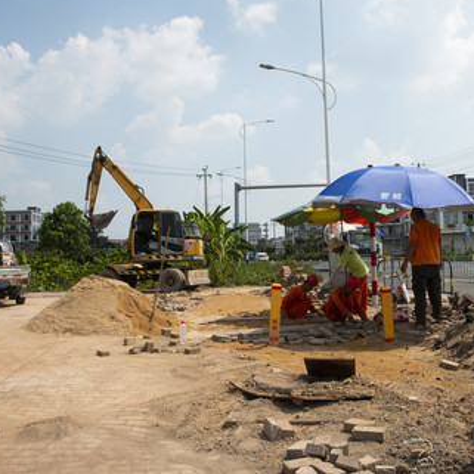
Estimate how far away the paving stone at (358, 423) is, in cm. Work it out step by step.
Endpoints: (342, 429), (373, 420)
Real size ~ 25.0 cm
Size in the image = sqrt((373 - 342)**2 + (429 - 420)**2) = 32 px
Focal length ~ 540 px
Depth = focal length * real size / size in the image = 540 * 25.0 / 32 = 421.9 cm
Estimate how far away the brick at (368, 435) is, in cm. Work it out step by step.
Endpoints: (350, 432), (385, 435)
Real size ~ 25.6 cm
Size in the image = sqrt((385 - 350)**2 + (435 - 432)**2) = 35 px
Depth = focal length * real size / size in the image = 540 * 25.6 / 35 = 395.0 cm
